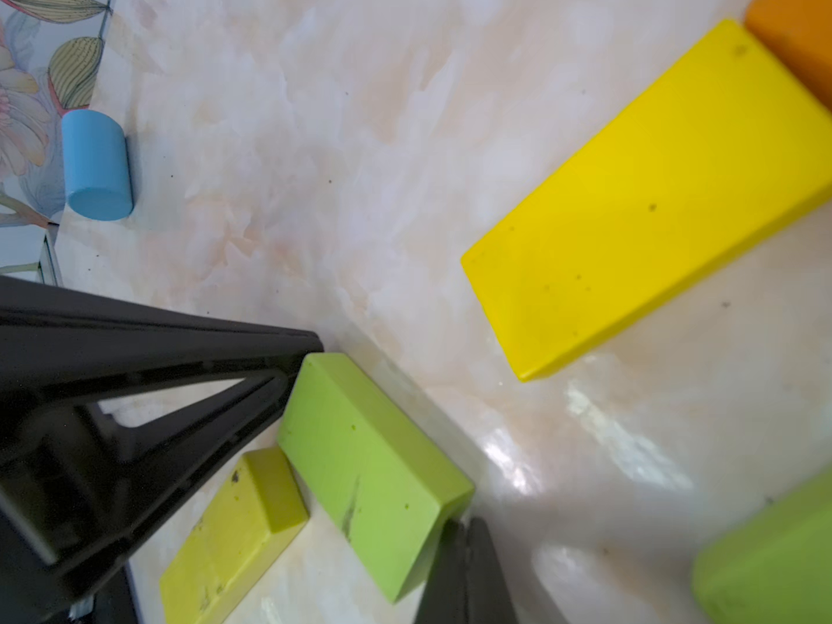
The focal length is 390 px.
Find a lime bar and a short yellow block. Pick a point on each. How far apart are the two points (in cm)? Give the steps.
Lime bar: pixel (376, 473), depth ≈ 9.7 cm
Short yellow block: pixel (723, 152), depth ≈ 6.2 cm
Difference in the image plane ≈ 8.7 cm
Depth difference = 9.7 - 6.2 = 3.5 cm
Straight-line distance = √(difference in the image plane² + depth difference²) = √(8.7² + 3.5²) = 9.4 cm
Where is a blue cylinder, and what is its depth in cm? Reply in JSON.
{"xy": [93, 140], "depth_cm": 23.3}
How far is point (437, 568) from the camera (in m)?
0.077
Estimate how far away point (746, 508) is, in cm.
6.9
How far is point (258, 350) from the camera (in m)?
0.105
